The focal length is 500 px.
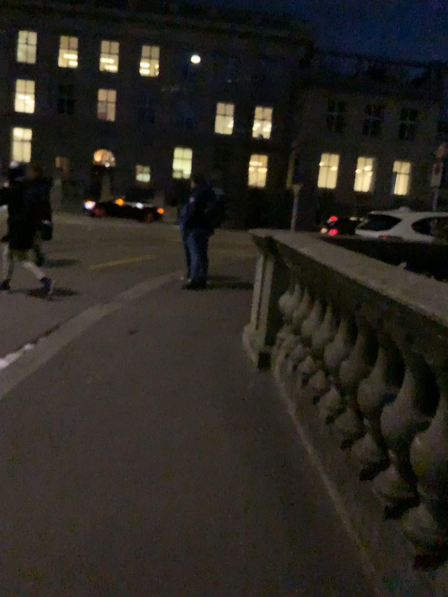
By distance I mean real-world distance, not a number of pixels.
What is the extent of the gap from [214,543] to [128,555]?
1.08 feet

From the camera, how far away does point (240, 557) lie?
6.13 feet

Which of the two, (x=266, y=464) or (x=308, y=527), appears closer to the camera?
(x=308, y=527)

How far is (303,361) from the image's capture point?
310 centimetres

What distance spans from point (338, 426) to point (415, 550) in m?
0.82

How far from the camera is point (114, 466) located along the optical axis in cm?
242

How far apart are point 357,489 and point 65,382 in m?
2.13

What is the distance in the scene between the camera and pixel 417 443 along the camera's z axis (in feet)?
5.32

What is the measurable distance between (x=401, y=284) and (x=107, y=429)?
1800 millimetres

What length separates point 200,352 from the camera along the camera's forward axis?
4.29 meters

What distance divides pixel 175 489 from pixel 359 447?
33.2 inches

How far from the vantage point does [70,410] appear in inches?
118

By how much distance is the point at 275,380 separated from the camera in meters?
3.66

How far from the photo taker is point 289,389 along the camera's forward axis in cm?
327

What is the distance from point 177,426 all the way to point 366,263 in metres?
1.44

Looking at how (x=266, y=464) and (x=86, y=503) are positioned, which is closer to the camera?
(x=86, y=503)

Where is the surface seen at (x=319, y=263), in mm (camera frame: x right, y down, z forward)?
(483, -142, 2506)

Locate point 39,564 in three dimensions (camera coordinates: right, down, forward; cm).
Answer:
(-65, 97, 178)

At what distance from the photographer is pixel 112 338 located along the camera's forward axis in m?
4.50

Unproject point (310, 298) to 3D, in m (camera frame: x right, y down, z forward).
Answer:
(0.54, 0.04, 3.08)
